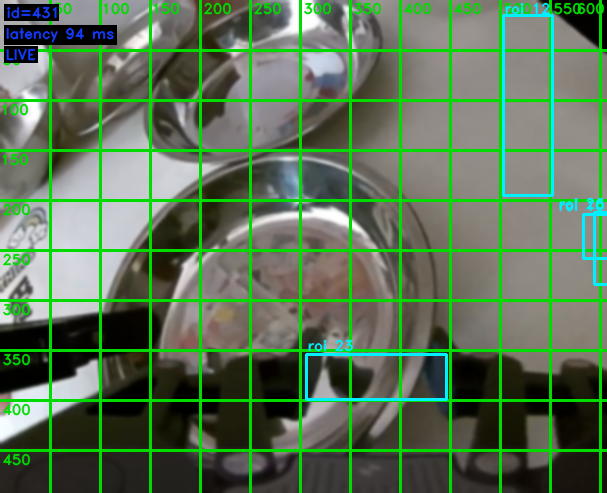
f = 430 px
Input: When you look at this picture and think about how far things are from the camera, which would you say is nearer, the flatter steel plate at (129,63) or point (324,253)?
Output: point (324,253)
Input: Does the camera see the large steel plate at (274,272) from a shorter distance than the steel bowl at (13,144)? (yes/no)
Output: Yes.
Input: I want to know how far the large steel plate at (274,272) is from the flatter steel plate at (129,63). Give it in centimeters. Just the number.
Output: 30.4
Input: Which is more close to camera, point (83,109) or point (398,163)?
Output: point (398,163)
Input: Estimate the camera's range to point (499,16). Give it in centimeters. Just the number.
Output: 24.7
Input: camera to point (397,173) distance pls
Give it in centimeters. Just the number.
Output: 21.8
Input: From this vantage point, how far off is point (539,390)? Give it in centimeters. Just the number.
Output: 7.8
